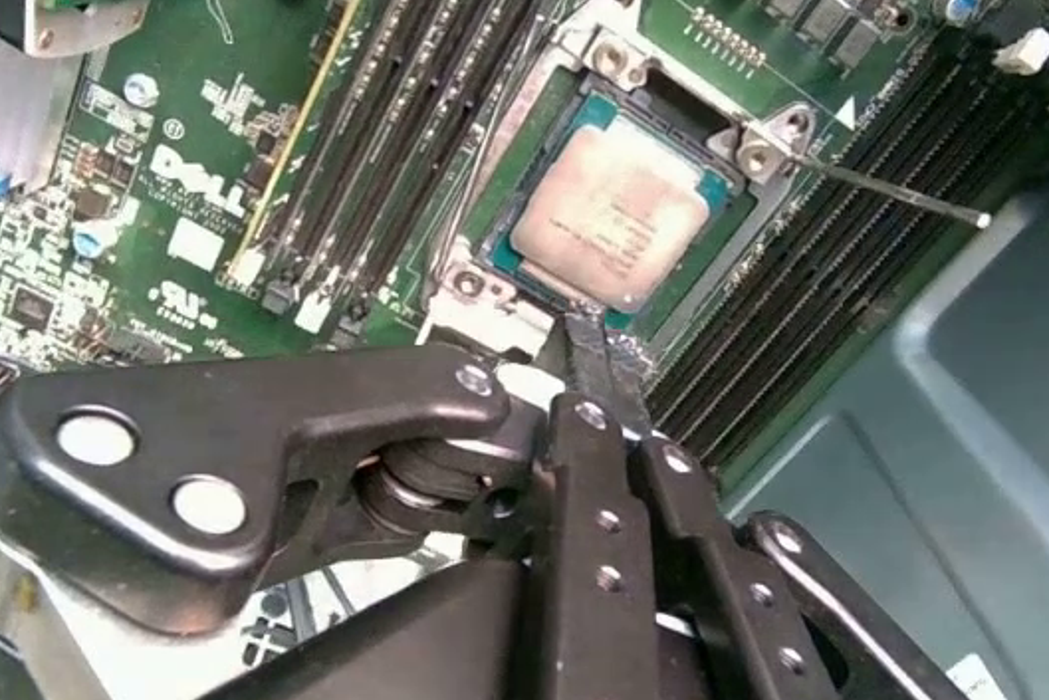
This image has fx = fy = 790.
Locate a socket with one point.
<540, 167>
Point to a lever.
<911, 197>
